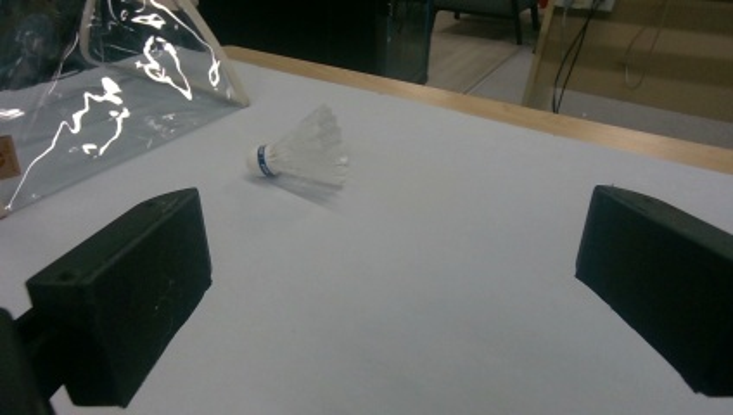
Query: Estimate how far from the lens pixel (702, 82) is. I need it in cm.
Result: 116 cm.
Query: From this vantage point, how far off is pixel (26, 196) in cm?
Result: 30 cm.
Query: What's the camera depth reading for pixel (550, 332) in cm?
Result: 20 cm.
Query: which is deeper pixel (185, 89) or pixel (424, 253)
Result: Pixel (185, 89).
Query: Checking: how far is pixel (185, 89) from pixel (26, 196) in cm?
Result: 21 cm.
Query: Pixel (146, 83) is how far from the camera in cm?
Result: 45 cm.
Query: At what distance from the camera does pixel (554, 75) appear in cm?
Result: 137 cm.
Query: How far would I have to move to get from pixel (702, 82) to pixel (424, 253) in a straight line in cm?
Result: 142 cm.
